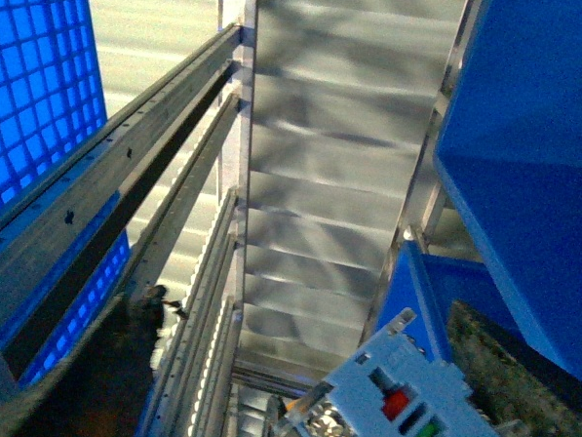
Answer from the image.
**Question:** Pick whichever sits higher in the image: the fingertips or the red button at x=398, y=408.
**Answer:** the fingertips

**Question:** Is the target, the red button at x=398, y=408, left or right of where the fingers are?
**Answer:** right

